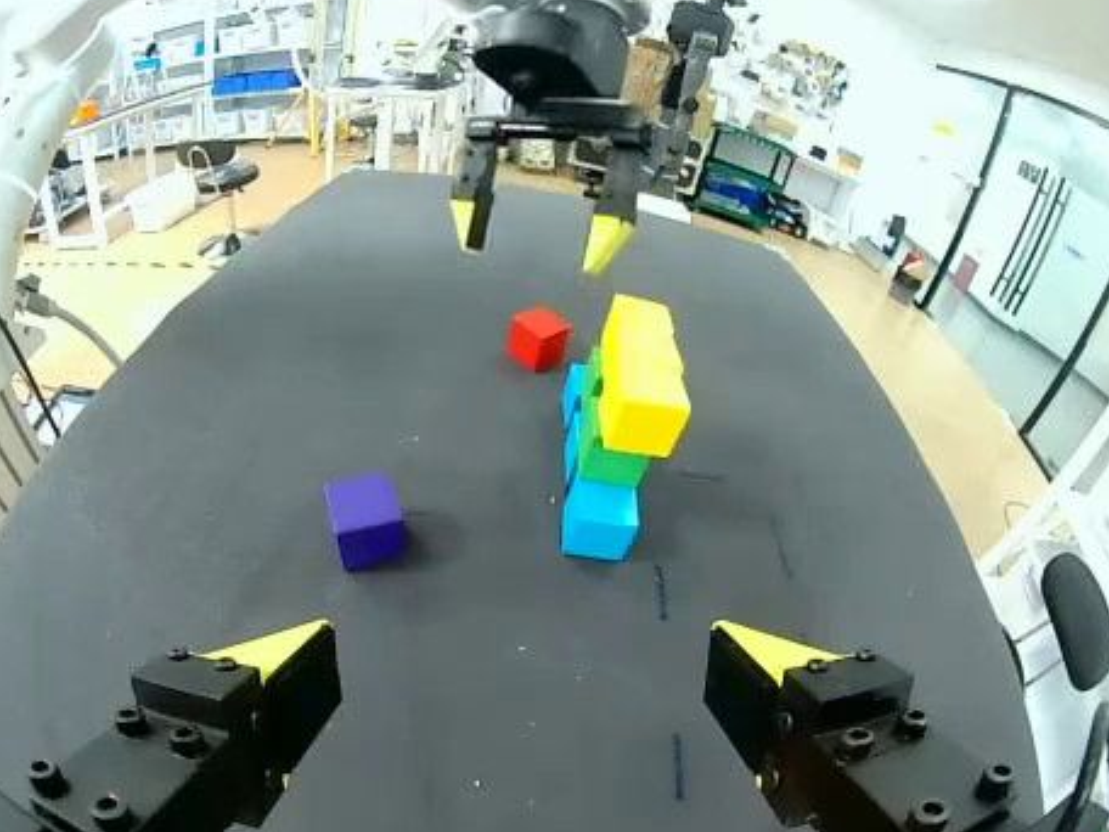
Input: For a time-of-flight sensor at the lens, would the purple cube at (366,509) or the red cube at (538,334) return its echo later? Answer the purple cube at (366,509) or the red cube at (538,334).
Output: The red cube.
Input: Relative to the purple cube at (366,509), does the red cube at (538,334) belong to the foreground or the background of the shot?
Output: The background.
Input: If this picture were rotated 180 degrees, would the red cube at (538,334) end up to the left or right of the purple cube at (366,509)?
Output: Left.
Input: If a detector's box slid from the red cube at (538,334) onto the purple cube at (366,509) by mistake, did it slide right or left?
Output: Left.
